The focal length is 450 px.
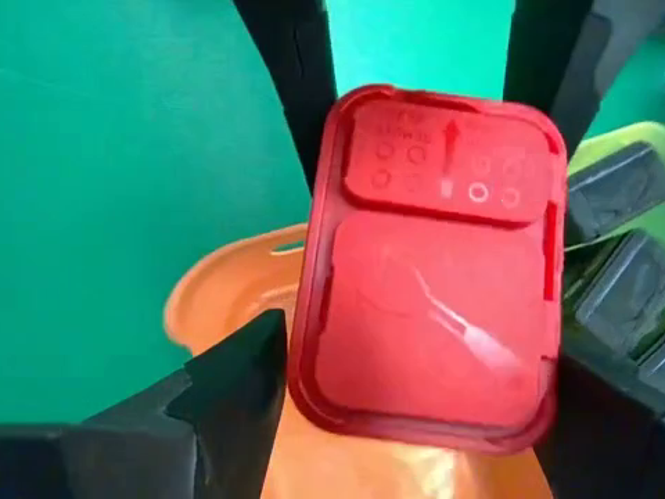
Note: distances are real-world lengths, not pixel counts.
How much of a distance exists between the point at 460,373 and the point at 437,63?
0.882 feet

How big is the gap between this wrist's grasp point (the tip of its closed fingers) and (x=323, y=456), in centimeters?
16.9

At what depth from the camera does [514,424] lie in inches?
2.96

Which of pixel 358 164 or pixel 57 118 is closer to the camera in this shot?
pixel 358 164

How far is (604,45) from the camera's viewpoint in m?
0.085

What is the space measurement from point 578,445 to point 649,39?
35.3 centimetres

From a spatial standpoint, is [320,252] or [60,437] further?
[320,252]

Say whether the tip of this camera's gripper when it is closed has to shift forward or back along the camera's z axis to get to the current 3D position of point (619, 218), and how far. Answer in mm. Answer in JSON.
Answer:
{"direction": "forward", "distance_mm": 85}

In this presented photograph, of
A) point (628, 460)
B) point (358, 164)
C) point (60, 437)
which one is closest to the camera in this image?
point (60, 437)

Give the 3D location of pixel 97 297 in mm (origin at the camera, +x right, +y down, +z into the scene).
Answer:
(-133, 27, 261)

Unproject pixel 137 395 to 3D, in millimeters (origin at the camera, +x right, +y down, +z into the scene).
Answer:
(-29, 22, 68)

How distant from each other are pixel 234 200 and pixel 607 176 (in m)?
0.199

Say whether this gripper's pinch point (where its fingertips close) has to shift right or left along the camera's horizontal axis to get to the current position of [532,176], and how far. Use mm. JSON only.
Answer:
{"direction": "right", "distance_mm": 20}

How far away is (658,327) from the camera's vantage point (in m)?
0.189

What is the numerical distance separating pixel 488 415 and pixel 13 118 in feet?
1.034

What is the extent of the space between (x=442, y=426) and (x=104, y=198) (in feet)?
0.838

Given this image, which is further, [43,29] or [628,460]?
[43,29]

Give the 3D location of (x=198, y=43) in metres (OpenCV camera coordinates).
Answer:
(-0.085, -0.131, 0.291)

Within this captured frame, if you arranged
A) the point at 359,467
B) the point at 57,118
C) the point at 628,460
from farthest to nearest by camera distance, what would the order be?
the point at 57,118, the point at 359,467, the point at 628,460

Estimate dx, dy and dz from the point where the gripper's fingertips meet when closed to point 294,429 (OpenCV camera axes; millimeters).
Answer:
(-36, 79, 139)

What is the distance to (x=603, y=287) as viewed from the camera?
0.621ft

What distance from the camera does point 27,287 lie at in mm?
260

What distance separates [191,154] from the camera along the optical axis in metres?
0.278

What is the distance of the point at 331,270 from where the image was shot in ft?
0.266

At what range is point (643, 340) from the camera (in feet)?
0.615

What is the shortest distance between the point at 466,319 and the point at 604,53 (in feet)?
0.198

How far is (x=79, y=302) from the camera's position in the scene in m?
0.260
